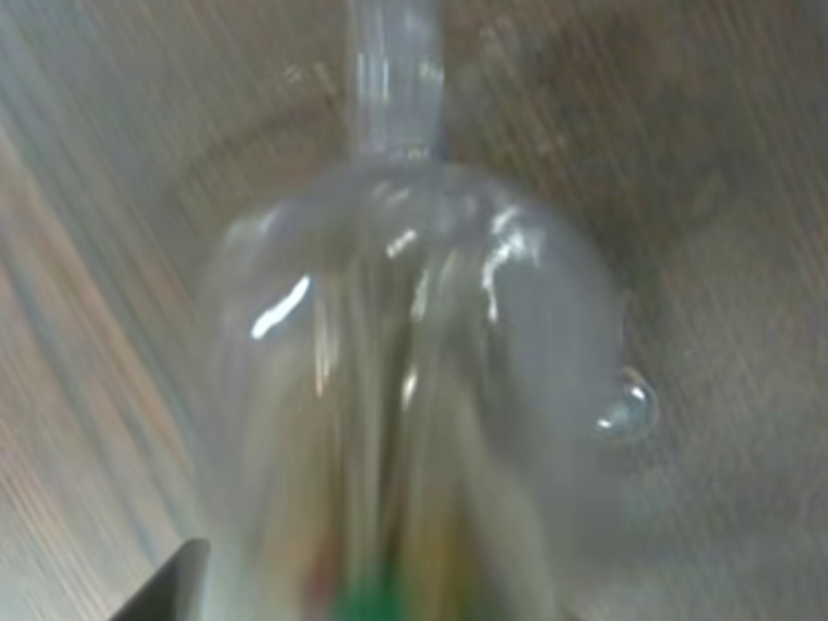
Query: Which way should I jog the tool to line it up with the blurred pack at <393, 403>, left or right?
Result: right
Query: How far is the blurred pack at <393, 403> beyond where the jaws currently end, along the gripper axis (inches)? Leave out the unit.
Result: 1.6
